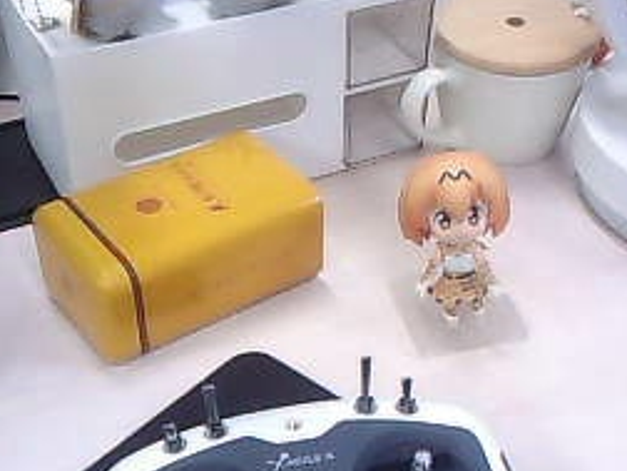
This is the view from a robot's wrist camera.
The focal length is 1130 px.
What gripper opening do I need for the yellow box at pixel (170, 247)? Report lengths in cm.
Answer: 9.0 cm
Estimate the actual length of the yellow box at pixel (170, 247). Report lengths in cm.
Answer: 15.0 cm
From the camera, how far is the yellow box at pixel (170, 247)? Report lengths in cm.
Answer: 57.1 cm
